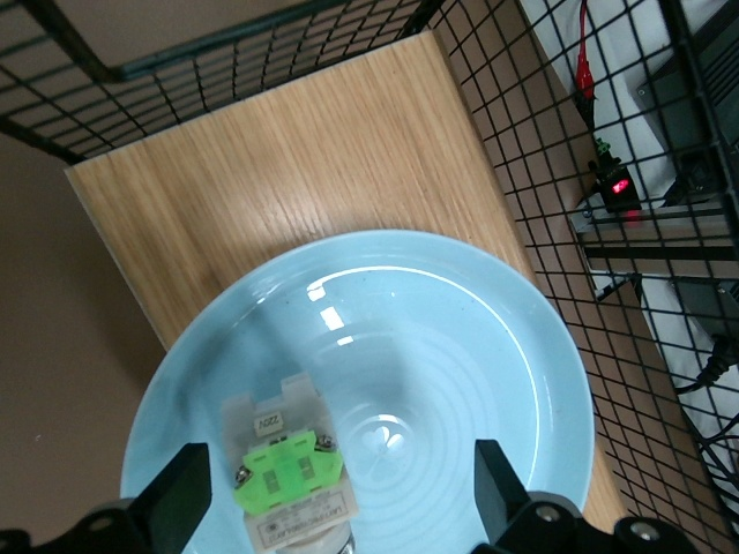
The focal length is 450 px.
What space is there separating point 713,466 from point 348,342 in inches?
19.02

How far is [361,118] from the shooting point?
18.1 centimetres

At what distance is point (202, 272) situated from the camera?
0.169 meters

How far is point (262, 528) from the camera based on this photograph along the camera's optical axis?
152mm

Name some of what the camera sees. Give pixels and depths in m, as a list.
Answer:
- red button (291,473): 0.153 m

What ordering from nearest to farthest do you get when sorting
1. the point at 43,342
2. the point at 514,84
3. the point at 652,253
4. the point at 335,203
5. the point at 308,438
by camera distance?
1. the point at 308,438
2. the point at 335,203
3. the point at 43,342
4. the point at 652,253
5. the point at 514,84

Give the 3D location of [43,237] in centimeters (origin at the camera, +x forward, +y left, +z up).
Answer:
(28.9, 21.5, 2.9)

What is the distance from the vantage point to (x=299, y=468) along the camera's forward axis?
0.505 ft

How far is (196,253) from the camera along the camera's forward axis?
0.168 meters

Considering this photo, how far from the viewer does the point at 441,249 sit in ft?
0.572

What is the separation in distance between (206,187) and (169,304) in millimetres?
46

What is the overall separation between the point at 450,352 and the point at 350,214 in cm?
7.4

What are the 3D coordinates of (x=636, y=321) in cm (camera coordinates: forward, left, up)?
(42.3, -25.1, -3.8)

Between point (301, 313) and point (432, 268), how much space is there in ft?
0.180

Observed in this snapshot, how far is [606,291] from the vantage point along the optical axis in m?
0.409

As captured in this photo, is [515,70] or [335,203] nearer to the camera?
[335,203]

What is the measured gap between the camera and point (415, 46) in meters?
0.185

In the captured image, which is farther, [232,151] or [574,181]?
[574,181]
